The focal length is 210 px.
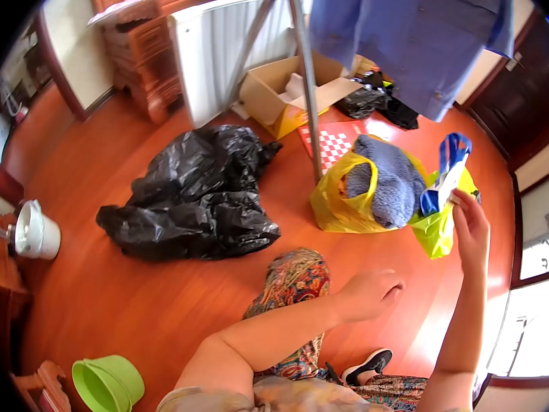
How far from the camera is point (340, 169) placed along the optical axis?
567 mm

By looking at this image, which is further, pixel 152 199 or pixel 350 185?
pixel 152 199

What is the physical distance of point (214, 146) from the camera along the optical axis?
28.94 inches

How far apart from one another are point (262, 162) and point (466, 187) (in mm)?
818

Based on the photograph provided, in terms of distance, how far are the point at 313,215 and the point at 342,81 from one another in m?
0.642

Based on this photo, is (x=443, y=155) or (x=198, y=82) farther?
(x=198, y=82)

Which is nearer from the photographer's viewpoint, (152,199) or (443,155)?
(443,155)

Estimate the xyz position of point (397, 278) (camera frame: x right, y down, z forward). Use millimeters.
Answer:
(182, 107, 262)

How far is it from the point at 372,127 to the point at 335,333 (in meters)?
1.080

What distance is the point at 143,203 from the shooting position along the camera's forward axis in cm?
67.5

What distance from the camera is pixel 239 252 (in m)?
0.704

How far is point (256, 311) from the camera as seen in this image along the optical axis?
326mm

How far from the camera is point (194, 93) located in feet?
2.343

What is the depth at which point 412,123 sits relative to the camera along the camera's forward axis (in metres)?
1.137

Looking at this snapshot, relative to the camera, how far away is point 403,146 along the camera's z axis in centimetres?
108.1

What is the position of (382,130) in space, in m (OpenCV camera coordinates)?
(0.620, -0.444, 1.055)

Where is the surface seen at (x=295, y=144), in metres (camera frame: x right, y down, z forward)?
(0.093, -0.284, 0.946)

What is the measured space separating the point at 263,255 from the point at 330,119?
77.6 centimetres

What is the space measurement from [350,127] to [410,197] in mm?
685

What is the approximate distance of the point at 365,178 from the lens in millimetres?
540

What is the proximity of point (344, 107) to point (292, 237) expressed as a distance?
77.3 centimetres
